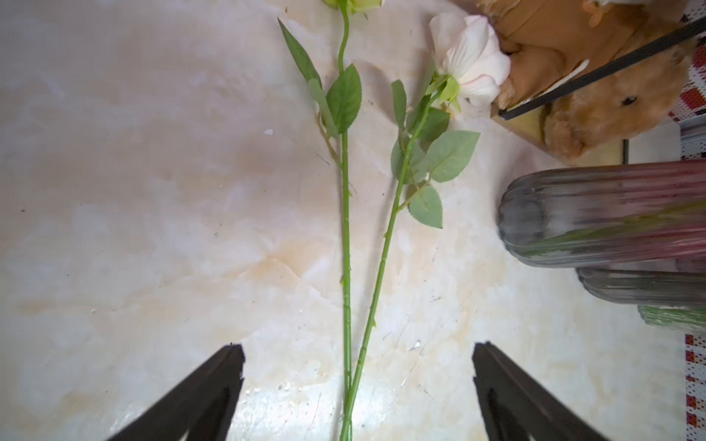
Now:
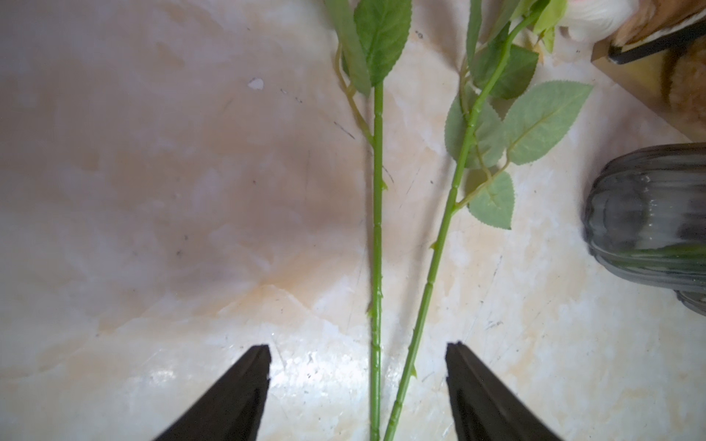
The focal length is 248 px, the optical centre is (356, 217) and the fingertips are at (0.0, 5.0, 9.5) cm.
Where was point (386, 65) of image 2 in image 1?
[348, 121]
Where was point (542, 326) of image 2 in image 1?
[475, 303]
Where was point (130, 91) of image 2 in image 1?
[193, 135]
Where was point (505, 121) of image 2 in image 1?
[427, 154]
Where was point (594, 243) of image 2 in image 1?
[506, 240]
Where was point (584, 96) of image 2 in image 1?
[475, 139]
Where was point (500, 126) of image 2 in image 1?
[424, 157]
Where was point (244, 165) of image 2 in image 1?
[259, 180]
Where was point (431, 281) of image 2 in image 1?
[383, 259]
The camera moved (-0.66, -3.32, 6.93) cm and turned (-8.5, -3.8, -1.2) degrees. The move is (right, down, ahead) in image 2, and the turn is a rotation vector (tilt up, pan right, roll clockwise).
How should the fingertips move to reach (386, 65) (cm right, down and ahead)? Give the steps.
Match in image 1: (348, 121)
Lens distortion: small
With the camera's turn undone = (348, 121) rotated by (8.5, 3.8, 1.2) degrees = (367, 76)
Parallax in x = 367 - 386 = -19 px
Pixels from centre = 367 - 356 = 11 px
Depth = (focal length * move right - pixels from centre * move ahead) / parallax = (248 * (-0.66) - 11 * 6.93) / (-19) = (-163.68 - 76.23) / (-19) = -239.91 / (-19) = 12.6 cm
Right of the camera ~ 1.5 cm
Down from the camera ~ -7.3 cm
From the fingertips = (right, down, depth) - fingertips = (1.5, -7.3, 12.6) - (0.0, 5.0, 9.5) = (1.5, -12.3, 3.1) cm
Between the fingers? no
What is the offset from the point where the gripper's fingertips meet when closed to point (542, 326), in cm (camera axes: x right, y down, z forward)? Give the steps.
Match in image 1: (475, 303)
Lens distortion: small
With the camera's turn undone = (475, 303) rotated by (8.5, 3.8, 1.2) degrees = (489, 268)
Parallax in y = 268 - 326 = -58 px
Pixels from centre = 268 - 217 = 51 px
Depth = (focal length * move down - pixels from centre * move ahead) / parallax = (248 * (-3.32) - 51 * 6.93) / (-58) = (-823.36 - 353.43) / (-58) = -1176.79 / (-58) = 20.3 cm
Right of the camera ~ 15.2 cm
Down from the camera ~ 8.3 cm
From the fingertips = (right, down, depth) - fingertips = (15.2, 8.3, 20.3) - (0.0, 5.0, 9.5) = (15.2, 3.3, 10.8) cm
Between the fingers? no
